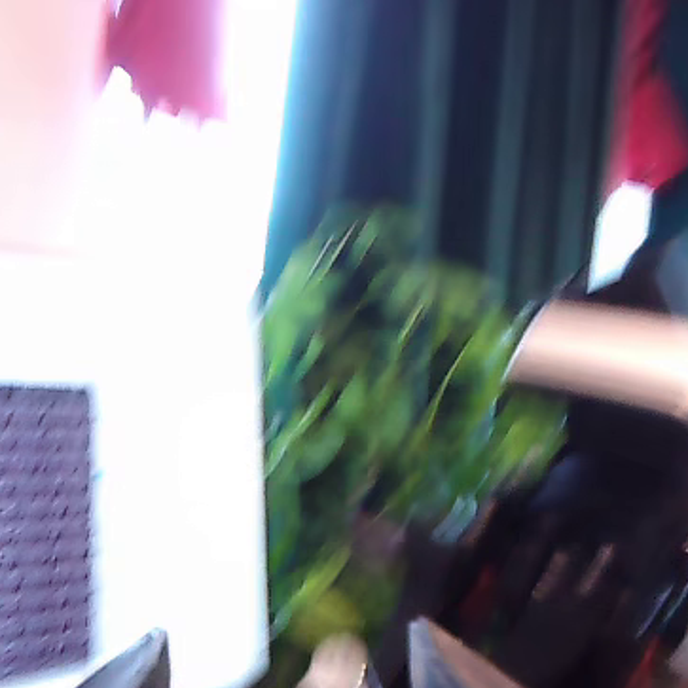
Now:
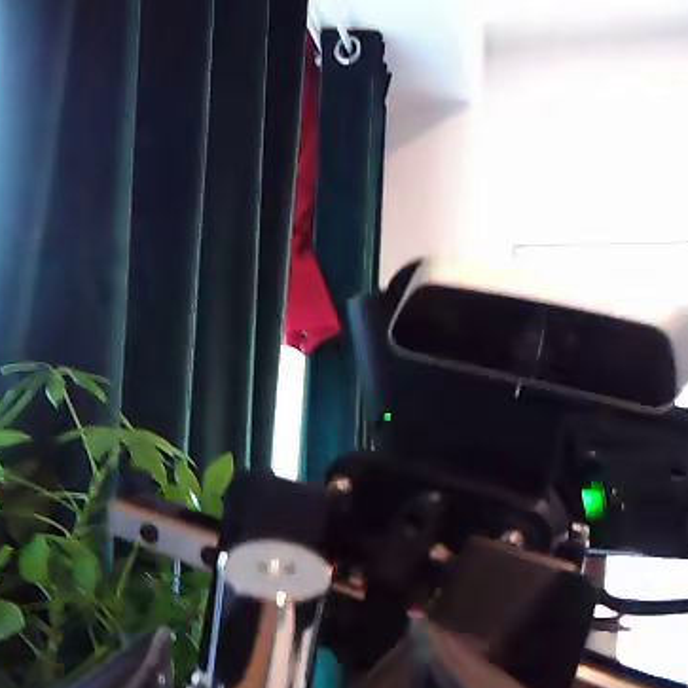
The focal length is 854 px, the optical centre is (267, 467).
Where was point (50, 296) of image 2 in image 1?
[365, 145]
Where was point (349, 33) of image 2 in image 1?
out of view
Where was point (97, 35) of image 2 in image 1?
out of view
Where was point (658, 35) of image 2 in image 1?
out of view
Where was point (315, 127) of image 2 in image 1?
out of view
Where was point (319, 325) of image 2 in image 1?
[665, 152]
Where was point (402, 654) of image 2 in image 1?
moved
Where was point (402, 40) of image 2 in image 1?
out of view
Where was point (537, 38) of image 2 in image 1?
out of view
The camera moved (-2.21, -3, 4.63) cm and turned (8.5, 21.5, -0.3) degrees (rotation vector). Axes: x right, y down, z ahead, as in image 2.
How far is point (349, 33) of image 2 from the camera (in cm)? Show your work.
In image 1: out of view, so can't triangulate
Estimated depth ≈ 221.1 cm
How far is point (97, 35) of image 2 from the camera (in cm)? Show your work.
In image 1: out of view, so can't triangulate
Estimated depth ≈ 106.0 cm
